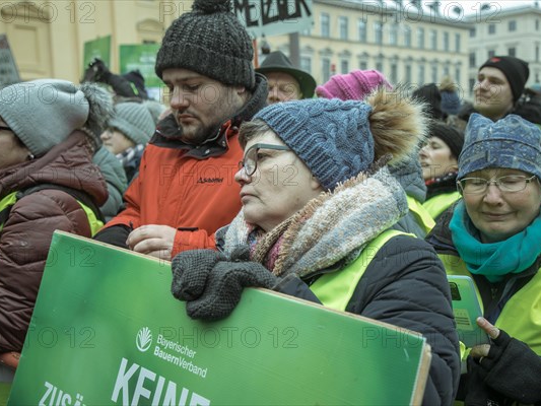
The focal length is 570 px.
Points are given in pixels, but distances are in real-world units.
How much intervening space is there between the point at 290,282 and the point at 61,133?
5.37ft

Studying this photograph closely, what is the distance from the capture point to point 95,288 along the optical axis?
180cm

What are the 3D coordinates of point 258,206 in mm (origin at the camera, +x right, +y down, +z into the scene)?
(-38, 11, 1765)

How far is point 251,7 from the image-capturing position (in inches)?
192

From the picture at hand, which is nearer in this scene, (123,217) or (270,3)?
(123,217)

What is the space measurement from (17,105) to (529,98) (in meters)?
4.32

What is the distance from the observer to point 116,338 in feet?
5.47

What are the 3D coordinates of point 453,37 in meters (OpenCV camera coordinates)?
(16.04, -14.57, 50.22)

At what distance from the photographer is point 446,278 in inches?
62.1

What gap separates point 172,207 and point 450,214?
4.02 ft

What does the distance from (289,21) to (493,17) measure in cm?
166

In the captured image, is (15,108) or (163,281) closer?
(163,281)

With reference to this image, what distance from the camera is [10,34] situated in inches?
760

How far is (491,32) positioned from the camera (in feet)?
211

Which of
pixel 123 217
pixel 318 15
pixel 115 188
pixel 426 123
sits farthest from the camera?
pixel 318 15

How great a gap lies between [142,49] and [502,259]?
8.90 m

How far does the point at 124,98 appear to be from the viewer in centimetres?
598

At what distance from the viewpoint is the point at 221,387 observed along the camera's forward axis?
1.38 metres

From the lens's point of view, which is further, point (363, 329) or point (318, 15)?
point (318, 15)

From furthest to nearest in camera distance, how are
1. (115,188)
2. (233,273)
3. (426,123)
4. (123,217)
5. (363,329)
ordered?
(115,188), (123,217), (426,123), (233,273), (363,329)

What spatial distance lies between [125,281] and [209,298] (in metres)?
0.41

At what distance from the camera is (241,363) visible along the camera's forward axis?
4.49ft

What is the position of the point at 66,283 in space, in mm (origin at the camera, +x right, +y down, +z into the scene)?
(-691, 274, 1911)
